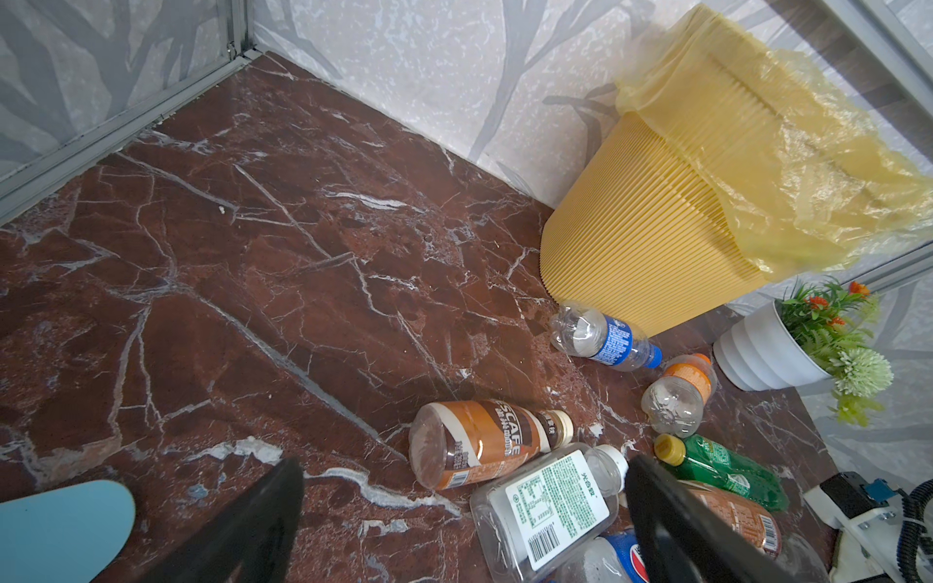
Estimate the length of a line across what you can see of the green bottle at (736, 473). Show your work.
Actual span ~ 15.4 cm
Edge pixels: (654, 444), (782, 489)
Span in pixels = sqrt((782 - 654)**2 + (489 - 444)**2) = 136 px
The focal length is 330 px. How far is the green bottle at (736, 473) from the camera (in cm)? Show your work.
Depth = focal length * actual span / span in pixels = 330 * 15.4 / 136 = 37.4 cm
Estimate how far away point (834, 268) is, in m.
0.329
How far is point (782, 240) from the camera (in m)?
0.280
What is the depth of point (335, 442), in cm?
25.7
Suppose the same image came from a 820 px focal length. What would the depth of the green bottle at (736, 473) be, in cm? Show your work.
Depth = focal length * actual span / span in pixels = 820 * 15.4 / 136 = 92.9 cm
